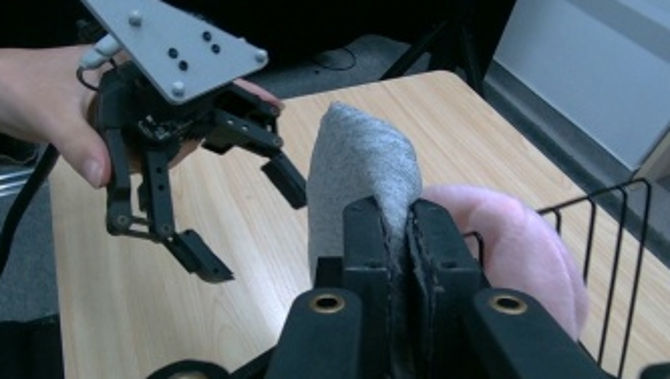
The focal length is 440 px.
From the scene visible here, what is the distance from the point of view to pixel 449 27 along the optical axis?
1575 mm

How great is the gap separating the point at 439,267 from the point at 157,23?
19.5 cm

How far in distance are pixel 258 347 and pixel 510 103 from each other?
1660mm

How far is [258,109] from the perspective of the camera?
295 mm

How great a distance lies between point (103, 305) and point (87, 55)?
0.852ft

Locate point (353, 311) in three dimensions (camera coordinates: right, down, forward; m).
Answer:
(0.003, 0.019, 0.069)

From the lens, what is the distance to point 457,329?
0.251 feet

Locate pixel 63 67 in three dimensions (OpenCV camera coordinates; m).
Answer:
(-0.154, -0.069, 0.256)

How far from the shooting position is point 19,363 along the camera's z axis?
390mm

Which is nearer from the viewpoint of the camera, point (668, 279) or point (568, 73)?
point (668, 279)

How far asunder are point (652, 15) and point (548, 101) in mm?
457

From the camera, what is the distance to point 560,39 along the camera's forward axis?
59.97 inches

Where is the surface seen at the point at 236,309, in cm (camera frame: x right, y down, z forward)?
(-9.1, 11.2, 40.6)

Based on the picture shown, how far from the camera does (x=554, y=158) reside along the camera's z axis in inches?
61.10

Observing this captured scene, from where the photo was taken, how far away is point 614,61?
136.8cm

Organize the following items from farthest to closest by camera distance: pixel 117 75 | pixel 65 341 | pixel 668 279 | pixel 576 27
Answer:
1. pixel 576 27
2. pixel 668 279
3. pixel 65 341
4. pixel 117 75

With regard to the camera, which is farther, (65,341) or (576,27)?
(576,27)

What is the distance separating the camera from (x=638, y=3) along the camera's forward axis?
1256mm

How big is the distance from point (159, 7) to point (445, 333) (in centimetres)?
20.7

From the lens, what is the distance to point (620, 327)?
417 mm

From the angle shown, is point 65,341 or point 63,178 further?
point 63,178

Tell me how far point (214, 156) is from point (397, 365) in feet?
1.61

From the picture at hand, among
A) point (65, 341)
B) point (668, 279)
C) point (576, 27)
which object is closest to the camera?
point (65, 341)
